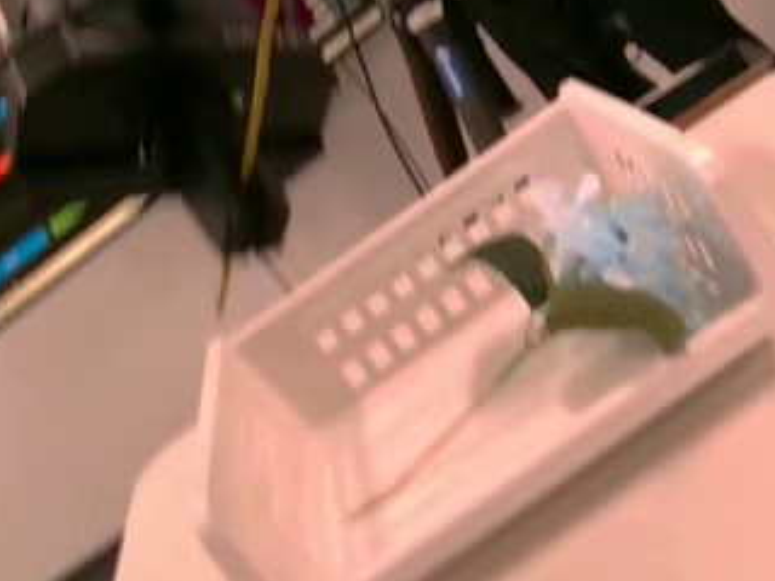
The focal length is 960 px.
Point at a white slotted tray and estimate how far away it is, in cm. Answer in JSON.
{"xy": [299, 424], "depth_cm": 76.2}
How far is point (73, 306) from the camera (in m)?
2.385
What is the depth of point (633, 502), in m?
0.514
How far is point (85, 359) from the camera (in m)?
2.442
